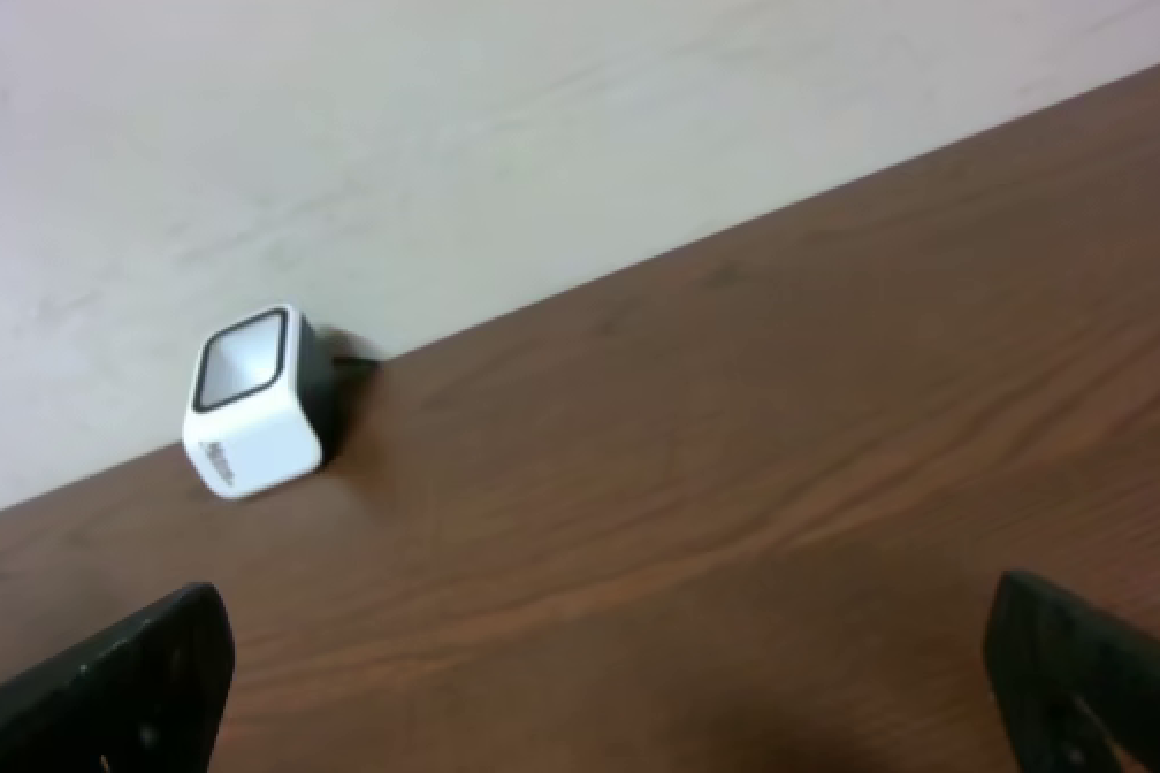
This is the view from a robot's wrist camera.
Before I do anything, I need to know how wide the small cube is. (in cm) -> Approx. 11.9 centimeters
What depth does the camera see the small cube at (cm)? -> Approx. 49.7 centimeters
